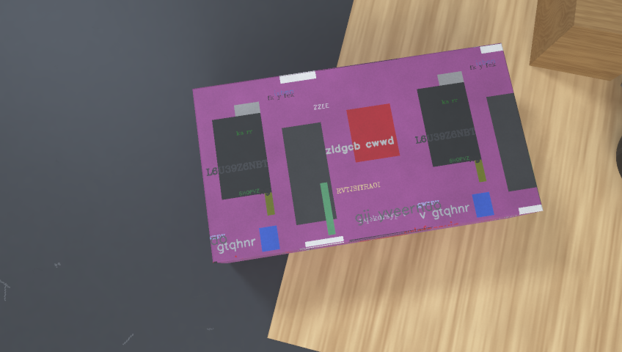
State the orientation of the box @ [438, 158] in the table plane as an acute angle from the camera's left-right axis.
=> 9 degrees
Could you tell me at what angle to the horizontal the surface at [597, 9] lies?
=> 0 degrees
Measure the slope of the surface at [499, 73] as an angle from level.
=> 0 degrees
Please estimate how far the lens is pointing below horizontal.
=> 80 degrees
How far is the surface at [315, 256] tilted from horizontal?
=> 0 degrees
